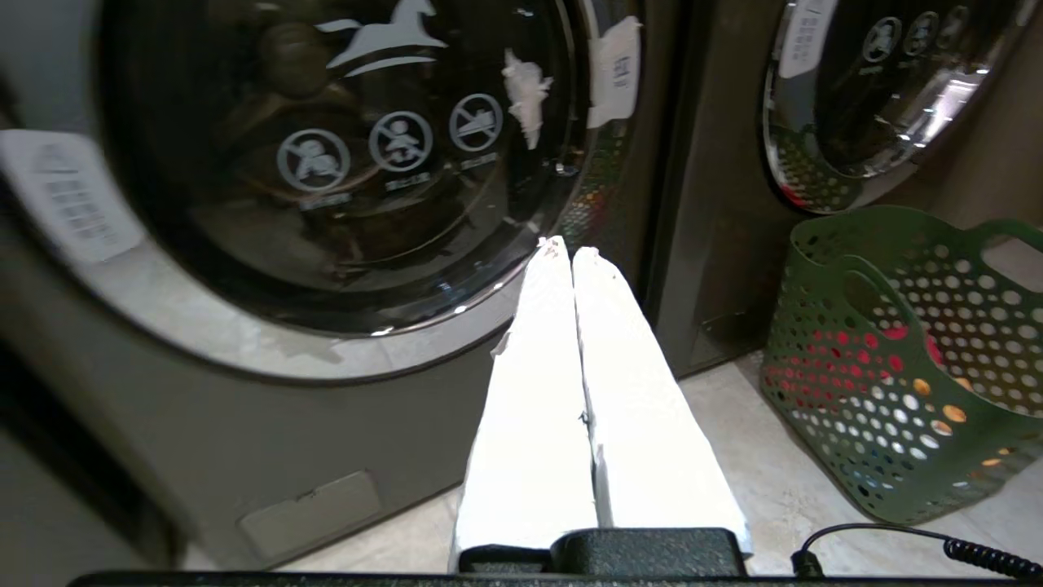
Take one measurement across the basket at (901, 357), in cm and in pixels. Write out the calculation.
Physical size ≈ 48.6 cm
Endpoints: (901, 206), (901, 524)
Apparent size = 524 − 206 = 318 px
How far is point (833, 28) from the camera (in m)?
0.63
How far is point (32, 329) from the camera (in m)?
0.42
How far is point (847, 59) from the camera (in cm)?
68.1
